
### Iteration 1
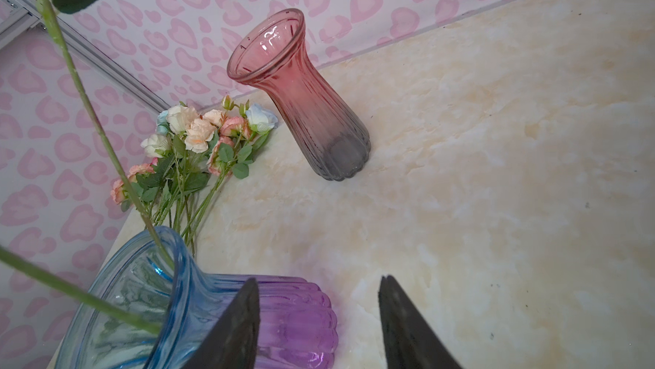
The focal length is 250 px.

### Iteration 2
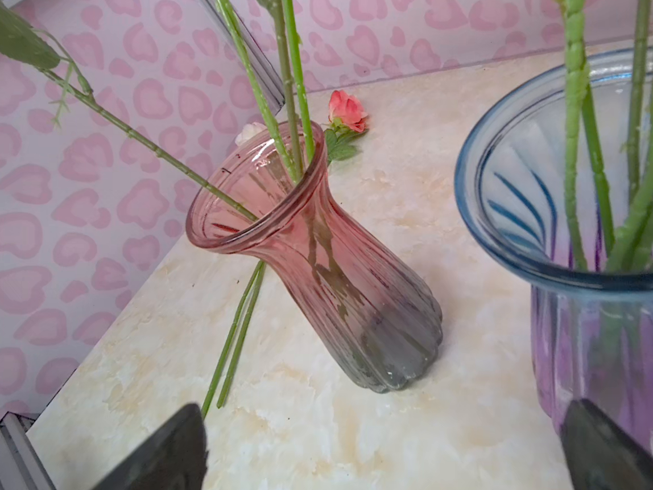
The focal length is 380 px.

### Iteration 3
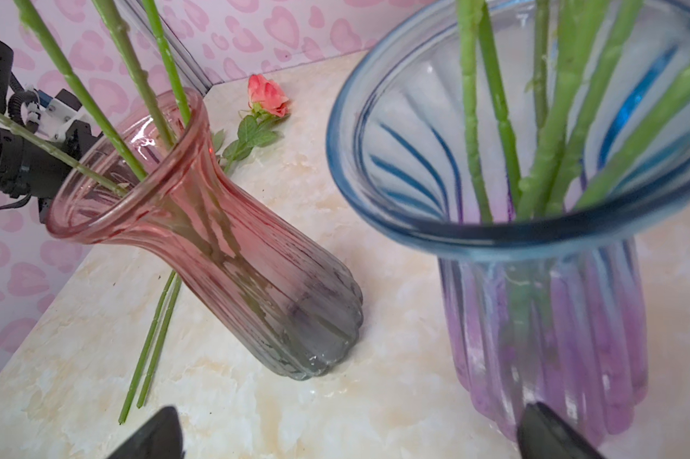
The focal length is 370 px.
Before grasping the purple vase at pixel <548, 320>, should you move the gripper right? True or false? true
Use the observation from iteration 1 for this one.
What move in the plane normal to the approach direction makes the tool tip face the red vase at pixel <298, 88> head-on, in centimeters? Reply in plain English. 1.7 cm left and 2.0 cm up should do it.
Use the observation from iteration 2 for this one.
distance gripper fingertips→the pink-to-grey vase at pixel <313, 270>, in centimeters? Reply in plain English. That's about 15.8 cm.
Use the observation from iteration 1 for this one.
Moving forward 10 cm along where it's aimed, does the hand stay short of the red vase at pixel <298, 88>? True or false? true
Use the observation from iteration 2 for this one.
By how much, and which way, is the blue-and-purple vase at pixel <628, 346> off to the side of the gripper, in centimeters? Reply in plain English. Close to 9.9 cm right.
